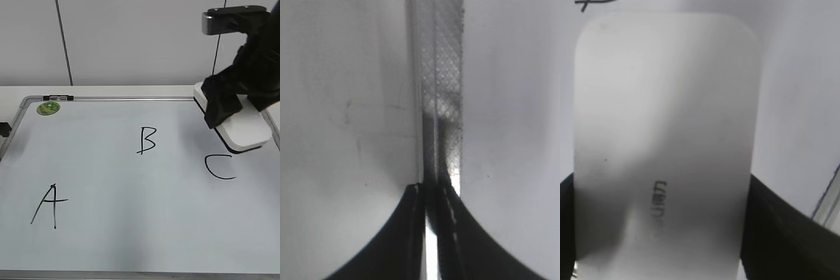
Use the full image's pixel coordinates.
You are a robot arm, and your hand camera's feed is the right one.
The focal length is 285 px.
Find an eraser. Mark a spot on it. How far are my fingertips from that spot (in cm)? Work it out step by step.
Where the fingertips would meet: pixel (657, 189), depth: about 12.1 cm
Eraser: pixel (662, 146), depth: about 9.5 cm
Forward = object depth - fingertip depth = 9.5 - 12.1 = -2.6 cm
Right of the fingertips: about 0.2 cm
Down from the fingertips: about -2.0 cm
Total distance = sqrt(forward^2 + right^2 + down^2) = sqrt((-2.6)^2 + 0.2^2 + (-2.0)^2) = 3.3 cm
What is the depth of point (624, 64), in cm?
9.1
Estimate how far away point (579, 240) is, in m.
0.104
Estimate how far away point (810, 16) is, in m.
0.272
